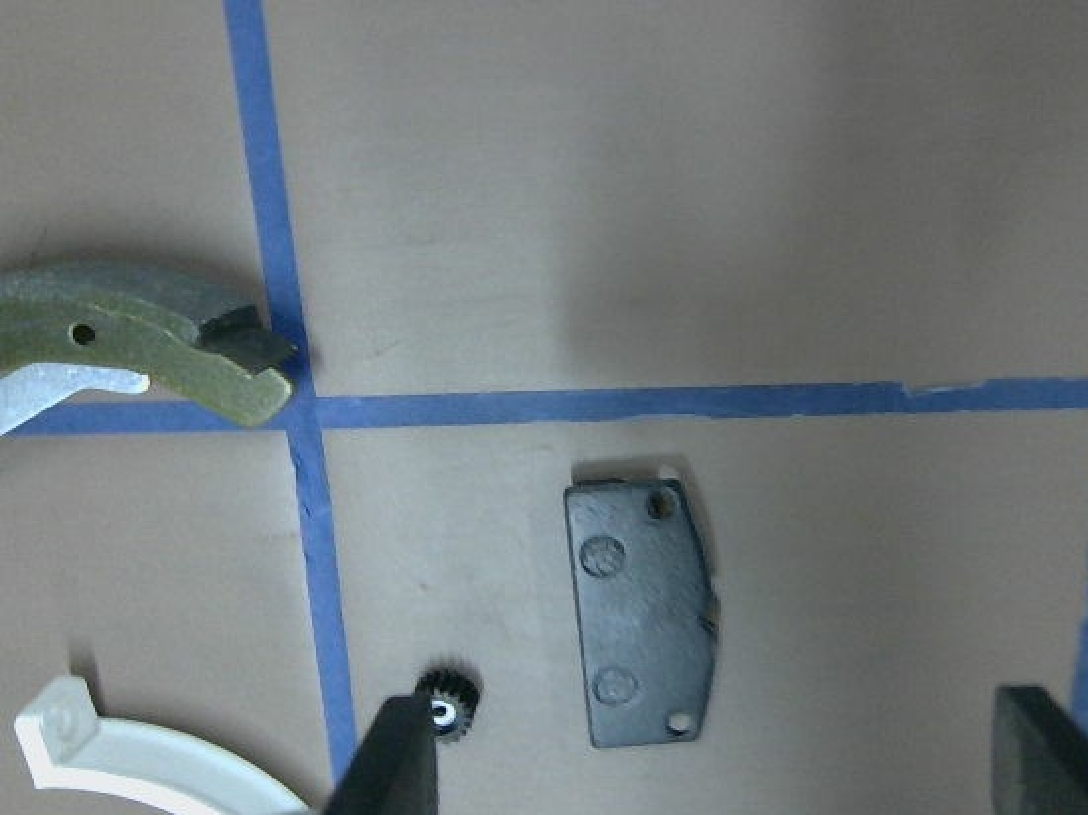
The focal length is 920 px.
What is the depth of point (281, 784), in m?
0.31
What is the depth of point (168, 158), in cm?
25.0
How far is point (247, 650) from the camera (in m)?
0.29
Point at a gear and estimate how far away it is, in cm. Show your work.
Location: (455, 695)
Opposite edges: (438, 670), (465, 731)
Size in pixels = √((465 − 438)² + (731 − 670)²) = 67 px
Physical size ≈ 2.1 cm
Depth = focal length × physical size / size in pixels = 920 × 2.1 / 67 = 28.8 cm
